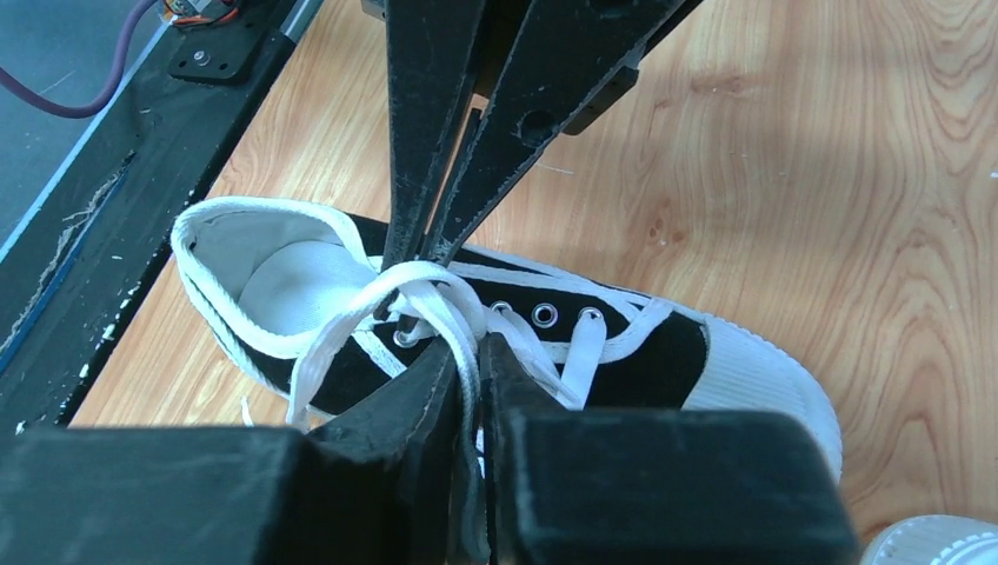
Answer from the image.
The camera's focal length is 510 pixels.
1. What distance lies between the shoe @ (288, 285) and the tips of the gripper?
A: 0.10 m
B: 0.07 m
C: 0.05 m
A
